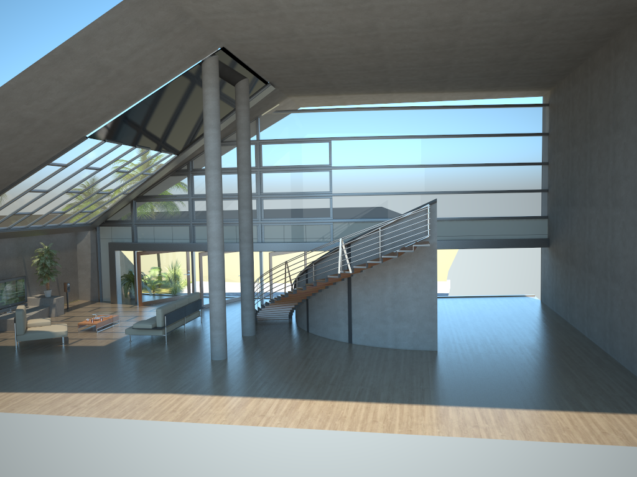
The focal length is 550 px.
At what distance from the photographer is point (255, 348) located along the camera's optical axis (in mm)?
13761

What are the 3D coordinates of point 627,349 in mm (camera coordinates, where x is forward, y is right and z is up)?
(11540, 6461, -2336)

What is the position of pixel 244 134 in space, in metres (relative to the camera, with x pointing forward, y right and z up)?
(14.69, -1.96, 2.77)

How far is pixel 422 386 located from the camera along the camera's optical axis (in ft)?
35.0

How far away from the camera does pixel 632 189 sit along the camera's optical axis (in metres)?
11.2

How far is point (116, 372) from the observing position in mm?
11962

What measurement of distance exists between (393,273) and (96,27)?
8.17 m

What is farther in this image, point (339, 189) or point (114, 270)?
point (114, 270)

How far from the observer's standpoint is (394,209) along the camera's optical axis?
18456 millimetres

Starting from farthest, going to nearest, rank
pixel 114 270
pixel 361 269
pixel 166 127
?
pixel 114 270, pixel 166 127, pixel 361 269

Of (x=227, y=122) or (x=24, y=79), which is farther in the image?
(x=227, y=122)

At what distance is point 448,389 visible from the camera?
10.5 m

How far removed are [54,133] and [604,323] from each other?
13.2 meters

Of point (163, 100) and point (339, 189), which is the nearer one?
point (163, 100)

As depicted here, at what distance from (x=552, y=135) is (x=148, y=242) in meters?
14.3

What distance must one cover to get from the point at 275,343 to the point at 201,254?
6009mm

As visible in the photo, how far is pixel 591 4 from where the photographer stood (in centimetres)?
1009

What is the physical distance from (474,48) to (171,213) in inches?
464

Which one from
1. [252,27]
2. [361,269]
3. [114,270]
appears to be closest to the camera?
[252,27]

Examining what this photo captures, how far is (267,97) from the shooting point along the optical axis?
676 inches

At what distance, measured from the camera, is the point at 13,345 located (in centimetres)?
1453

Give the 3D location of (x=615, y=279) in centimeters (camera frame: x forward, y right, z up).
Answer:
(1220, 657, -91)

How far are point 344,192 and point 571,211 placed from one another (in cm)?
694
